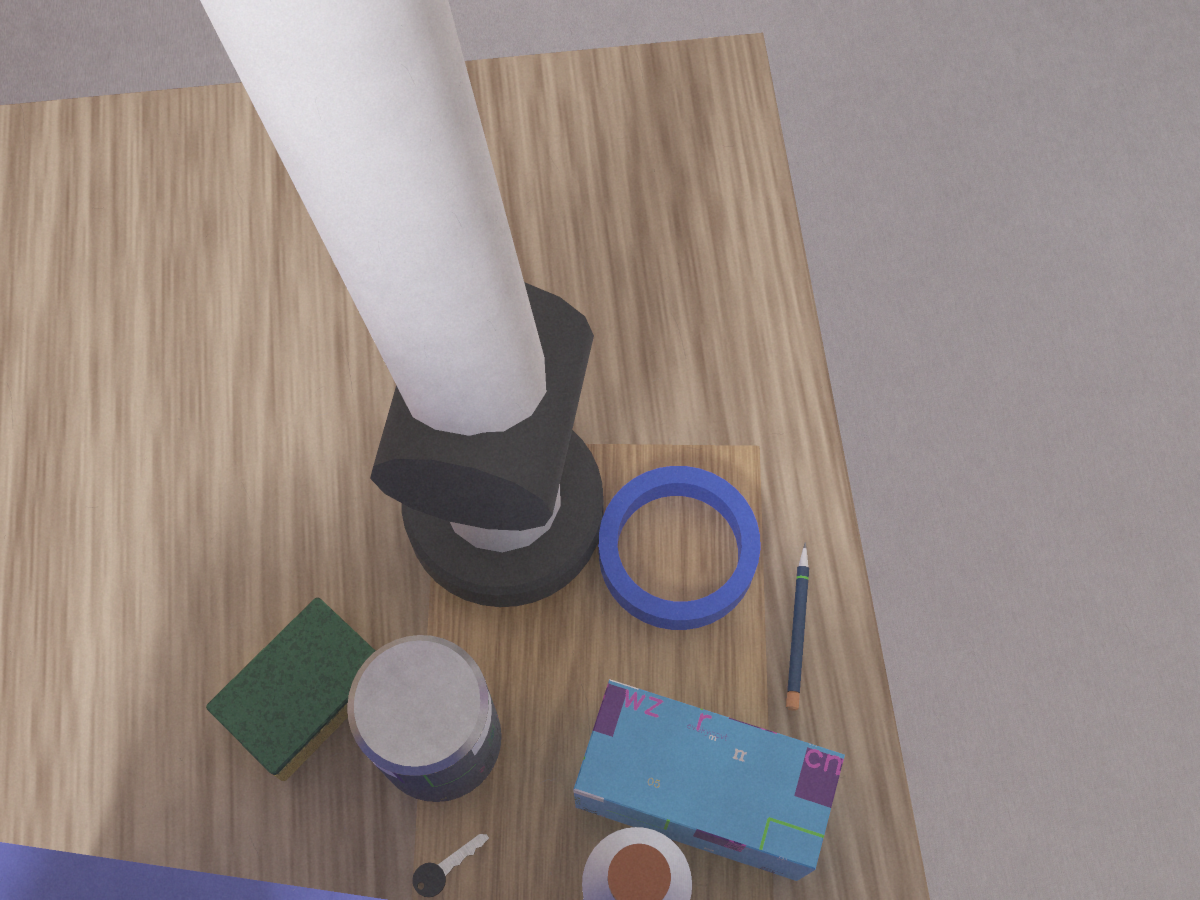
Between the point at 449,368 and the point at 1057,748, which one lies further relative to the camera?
the point at 1057,748

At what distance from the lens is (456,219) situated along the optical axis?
511mm

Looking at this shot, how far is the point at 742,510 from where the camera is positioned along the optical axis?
0.86m

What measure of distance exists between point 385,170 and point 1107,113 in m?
1.66

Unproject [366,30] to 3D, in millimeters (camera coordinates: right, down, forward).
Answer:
(-68, -122, 407)

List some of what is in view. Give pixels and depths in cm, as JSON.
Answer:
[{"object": "box", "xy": [708, 781], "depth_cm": 74.8}, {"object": "pen", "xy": [798, 632], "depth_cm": 84.9}]

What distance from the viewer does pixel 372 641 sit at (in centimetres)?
85.5

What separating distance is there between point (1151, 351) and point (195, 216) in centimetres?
126.4

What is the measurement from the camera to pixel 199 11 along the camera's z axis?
77.26 inches

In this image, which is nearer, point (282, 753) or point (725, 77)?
point (282, 753)

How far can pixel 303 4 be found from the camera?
389 millimetres

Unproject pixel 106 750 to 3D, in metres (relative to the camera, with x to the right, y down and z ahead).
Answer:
(-0.293, 0.178, 0.831)

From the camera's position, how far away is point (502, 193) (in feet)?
3.19

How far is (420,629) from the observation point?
0.86 metres

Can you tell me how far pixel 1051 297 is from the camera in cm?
179.6

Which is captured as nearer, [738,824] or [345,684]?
[738,824]

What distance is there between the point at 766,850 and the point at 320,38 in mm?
497

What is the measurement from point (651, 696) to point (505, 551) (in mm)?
134
